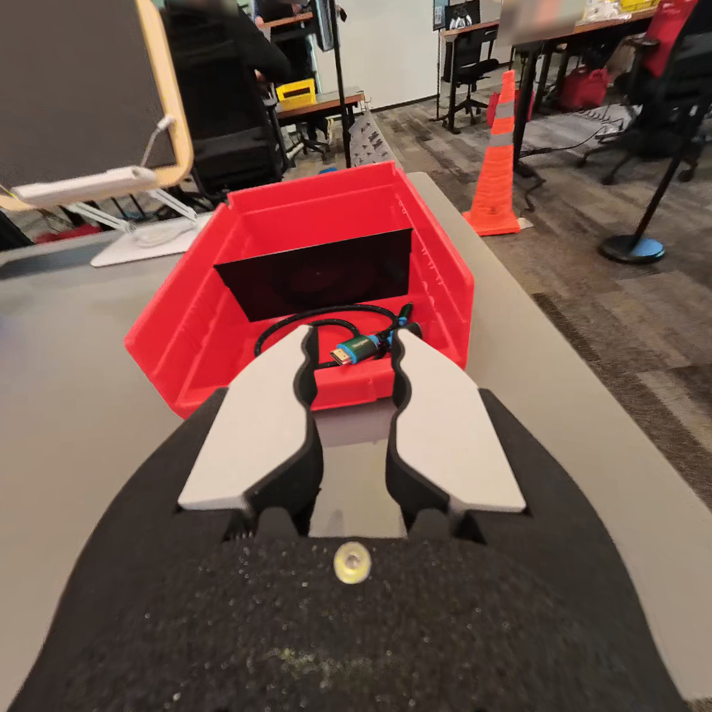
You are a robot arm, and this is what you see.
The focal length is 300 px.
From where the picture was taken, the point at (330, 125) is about 4.90 metres away.
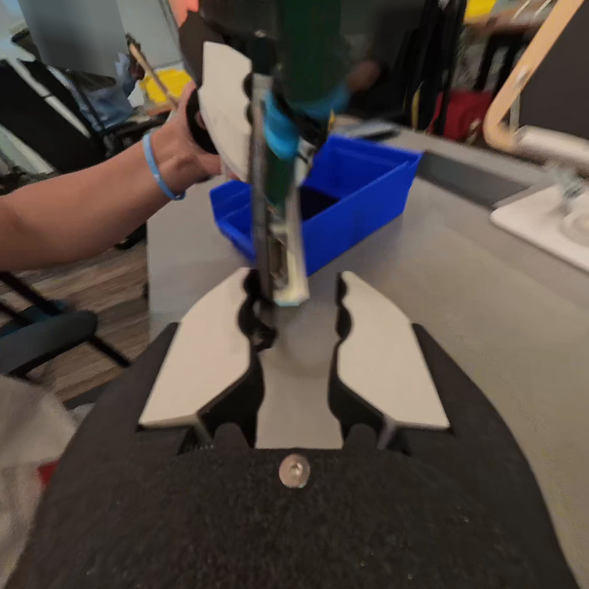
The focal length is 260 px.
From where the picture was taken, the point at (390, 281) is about 0.36 metres away.
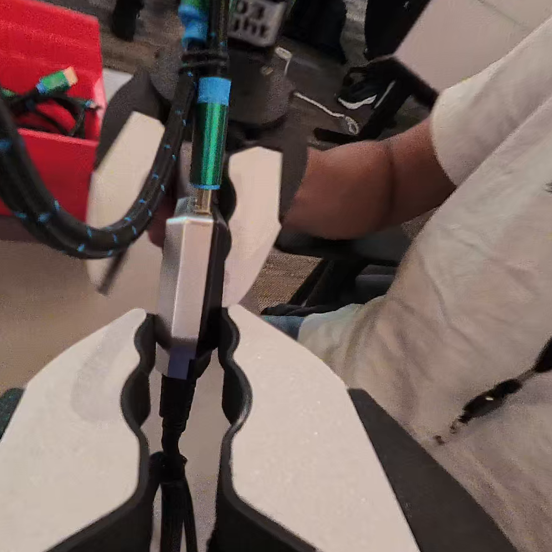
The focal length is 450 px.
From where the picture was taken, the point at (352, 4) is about 4.03 metres away.
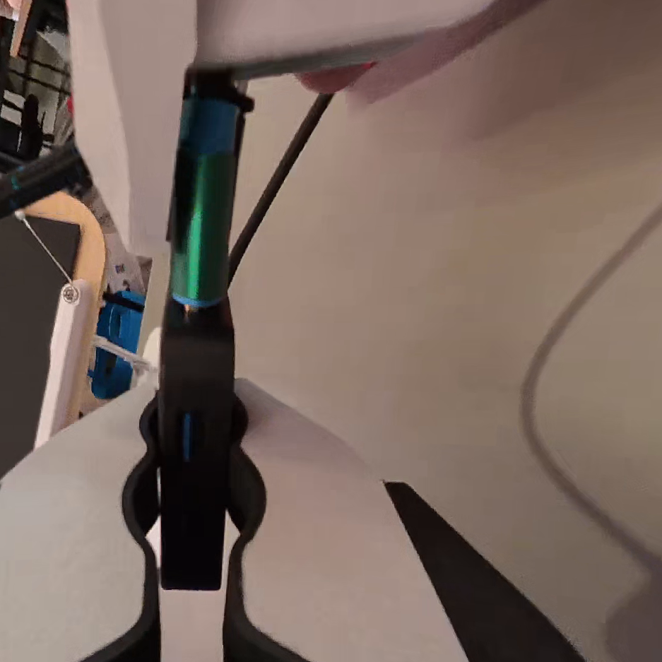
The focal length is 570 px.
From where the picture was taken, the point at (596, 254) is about 0.25 metres away.
